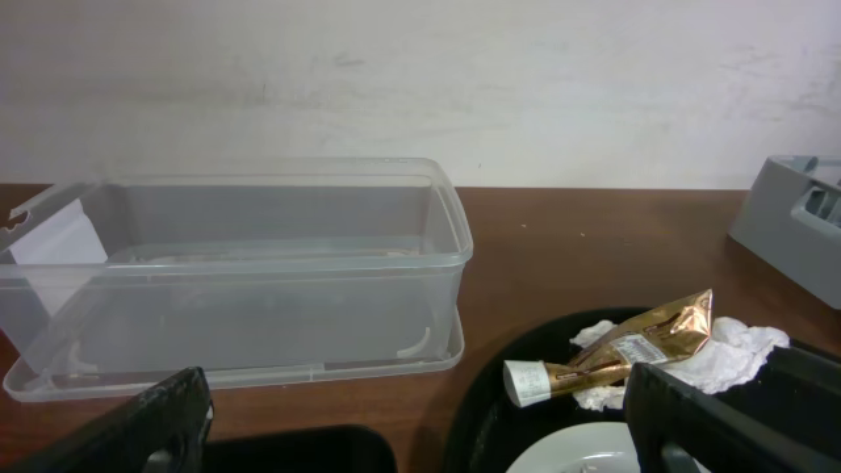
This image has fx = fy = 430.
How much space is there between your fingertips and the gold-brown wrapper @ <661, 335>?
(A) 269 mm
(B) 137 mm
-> (A) 269 mm
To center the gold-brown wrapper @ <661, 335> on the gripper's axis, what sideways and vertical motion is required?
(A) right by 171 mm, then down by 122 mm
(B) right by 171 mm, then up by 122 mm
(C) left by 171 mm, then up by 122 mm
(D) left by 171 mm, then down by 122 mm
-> (A) right by 171 mm, then down by 122 mm
